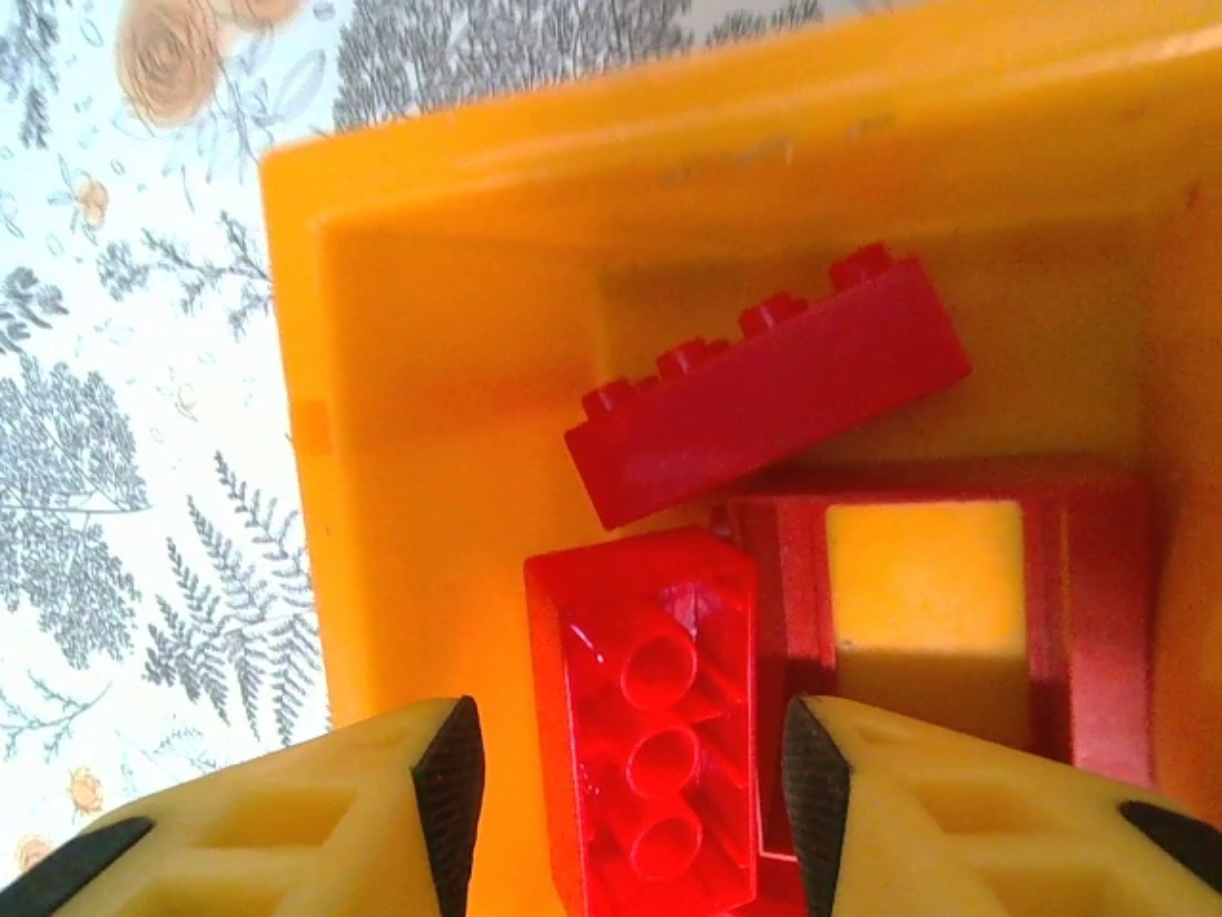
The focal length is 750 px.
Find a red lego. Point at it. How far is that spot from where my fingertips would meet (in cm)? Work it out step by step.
Where the fingertips would meet: pixel (631, 732), depth ≈ 9.4 cm
Red lego: pixel (642, 621), depth ≈ 11.2 cm
Forward = object depth − fingertip depth = 11.2 − 9.4 = 1.8 cm
Right of the fingertips ≈ 0.2 cm
Down from the fingertips ≈ -1.0 cm
Total distance = √(forward² + right² + down²) = √(1.8² + 0.2² + (-1.0)²) = 2.1 cm
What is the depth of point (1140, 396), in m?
0.121
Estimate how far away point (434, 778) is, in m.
0.075
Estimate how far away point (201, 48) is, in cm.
19.4
